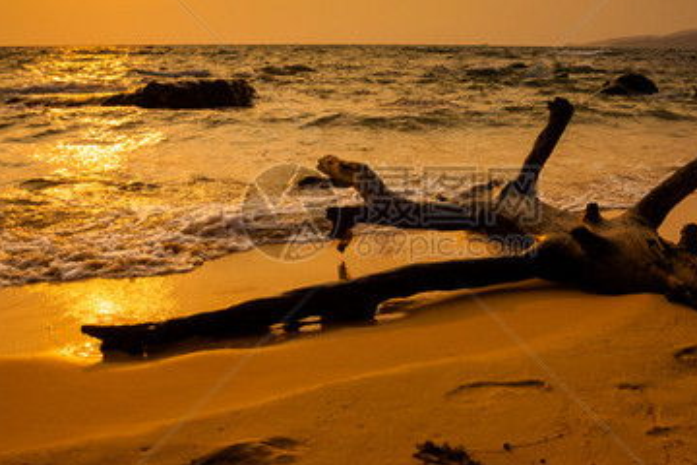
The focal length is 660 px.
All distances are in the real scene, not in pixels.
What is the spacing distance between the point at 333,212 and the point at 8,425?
273 cm

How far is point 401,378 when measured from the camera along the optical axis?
3.40 meters

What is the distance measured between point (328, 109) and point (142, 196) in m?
11.6

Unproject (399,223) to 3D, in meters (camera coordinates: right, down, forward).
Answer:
(0.48, -0.09, 5.97)

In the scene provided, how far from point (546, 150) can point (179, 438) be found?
4.84 m

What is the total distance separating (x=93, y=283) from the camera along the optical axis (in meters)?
5.79

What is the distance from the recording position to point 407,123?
17275 mm

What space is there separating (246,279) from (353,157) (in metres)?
6.82

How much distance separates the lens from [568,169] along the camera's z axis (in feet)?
35.4

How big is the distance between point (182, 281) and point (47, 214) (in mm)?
3071

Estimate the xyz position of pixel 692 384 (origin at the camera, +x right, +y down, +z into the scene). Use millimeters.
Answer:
(1685, 739, 3139)

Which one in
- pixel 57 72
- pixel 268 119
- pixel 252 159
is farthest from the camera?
pixel 57 72

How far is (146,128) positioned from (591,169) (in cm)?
1049

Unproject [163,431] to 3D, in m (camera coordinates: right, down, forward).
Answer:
(-0.82, 0.88, 3.04)

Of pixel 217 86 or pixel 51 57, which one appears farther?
pixel 51 57

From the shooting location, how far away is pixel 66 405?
3569 millimetres

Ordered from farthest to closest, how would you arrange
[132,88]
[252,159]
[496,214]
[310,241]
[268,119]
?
1. [132,88]
2. [268,119]
3. [252,159]
4. [310,241]
5. [496,214]

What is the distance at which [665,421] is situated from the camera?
9.24 ft

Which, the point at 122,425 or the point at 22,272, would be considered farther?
the point at 22,272

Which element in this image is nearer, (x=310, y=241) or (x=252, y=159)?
(x=310, y=241)

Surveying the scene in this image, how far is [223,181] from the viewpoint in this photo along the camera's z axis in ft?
32.4

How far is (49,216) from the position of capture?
311 inches

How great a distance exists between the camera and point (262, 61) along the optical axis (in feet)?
181
